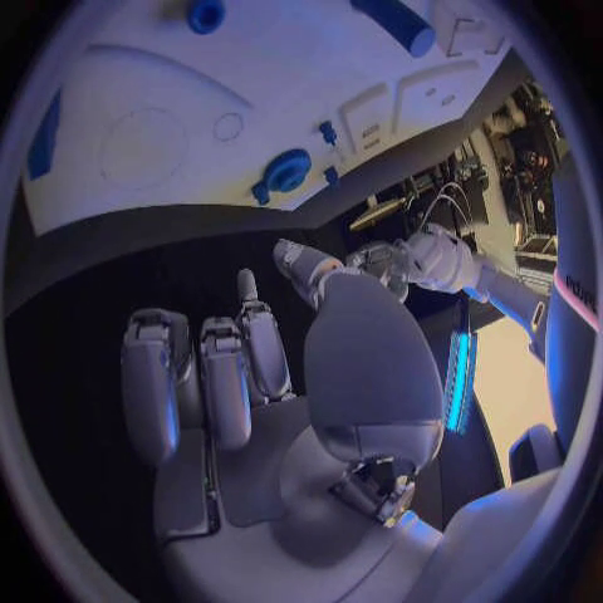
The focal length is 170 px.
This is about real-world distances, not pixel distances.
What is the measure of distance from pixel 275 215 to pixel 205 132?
0.906ft

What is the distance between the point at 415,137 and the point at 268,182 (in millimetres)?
279

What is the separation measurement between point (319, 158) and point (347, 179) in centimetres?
14.9

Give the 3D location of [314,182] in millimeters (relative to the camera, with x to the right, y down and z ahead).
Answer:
(31, -168, 271)

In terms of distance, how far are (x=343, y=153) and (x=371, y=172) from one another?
17.4cm

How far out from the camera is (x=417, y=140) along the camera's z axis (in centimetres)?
21.8

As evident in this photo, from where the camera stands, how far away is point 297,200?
313 millimetres

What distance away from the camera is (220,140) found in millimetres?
103

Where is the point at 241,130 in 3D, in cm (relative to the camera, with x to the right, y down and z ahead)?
(-4.4, -11.0, 10.5)

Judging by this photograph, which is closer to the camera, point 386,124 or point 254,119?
point 254,119

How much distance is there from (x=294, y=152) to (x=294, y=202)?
164 mm

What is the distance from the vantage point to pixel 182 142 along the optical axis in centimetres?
8.4

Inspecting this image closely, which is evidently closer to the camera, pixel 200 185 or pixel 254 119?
pixel 254 119

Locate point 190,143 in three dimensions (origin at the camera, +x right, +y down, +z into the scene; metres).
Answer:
(-0.079, -0.093, 0.089)

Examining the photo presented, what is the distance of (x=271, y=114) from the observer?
0.341 ft

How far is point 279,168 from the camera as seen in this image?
16.8cm

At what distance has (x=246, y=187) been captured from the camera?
0.627 feet

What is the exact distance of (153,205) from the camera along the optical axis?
118 mm

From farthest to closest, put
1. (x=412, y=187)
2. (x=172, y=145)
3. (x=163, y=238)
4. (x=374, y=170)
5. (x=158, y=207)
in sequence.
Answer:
(x=412, y=187), (x=374, y=170), (x=163, y=238), (x=158, y=207), (x=172, y=145)

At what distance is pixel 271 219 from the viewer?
14.46 inches

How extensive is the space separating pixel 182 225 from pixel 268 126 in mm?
160

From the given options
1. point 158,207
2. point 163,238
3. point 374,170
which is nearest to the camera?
point 158,207

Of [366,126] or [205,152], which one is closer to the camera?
[205,152]
